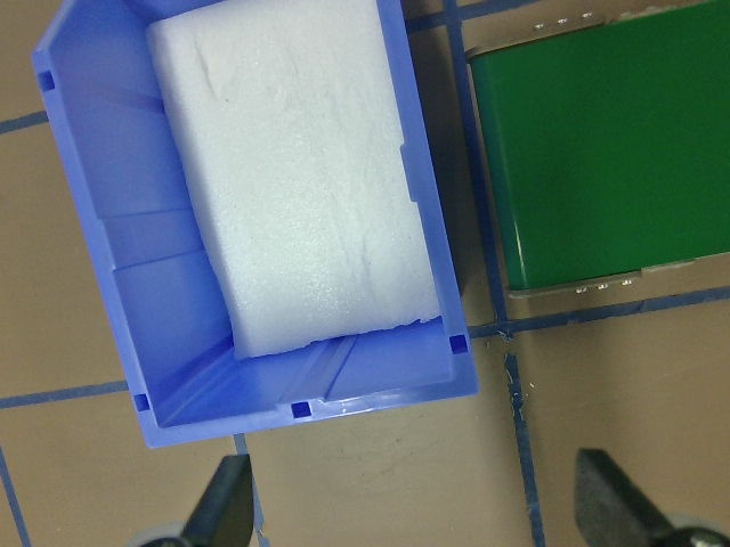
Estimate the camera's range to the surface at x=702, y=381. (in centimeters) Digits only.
40.6
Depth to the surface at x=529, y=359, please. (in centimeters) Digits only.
42.0
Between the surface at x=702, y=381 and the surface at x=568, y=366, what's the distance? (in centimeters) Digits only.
10.0
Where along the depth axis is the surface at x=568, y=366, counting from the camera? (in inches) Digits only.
16.4
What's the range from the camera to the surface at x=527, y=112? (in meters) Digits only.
0.324
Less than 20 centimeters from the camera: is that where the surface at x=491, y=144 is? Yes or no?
No.
